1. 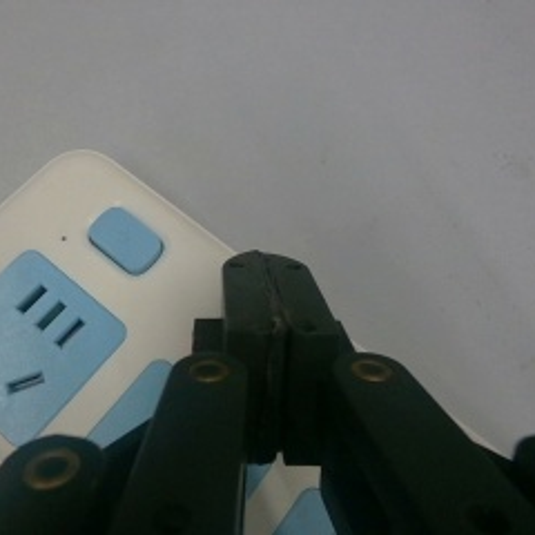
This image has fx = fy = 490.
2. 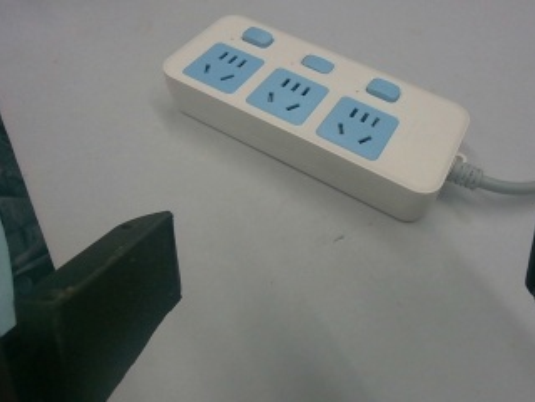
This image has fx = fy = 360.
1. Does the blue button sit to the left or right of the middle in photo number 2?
Right.
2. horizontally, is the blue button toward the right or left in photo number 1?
Left.
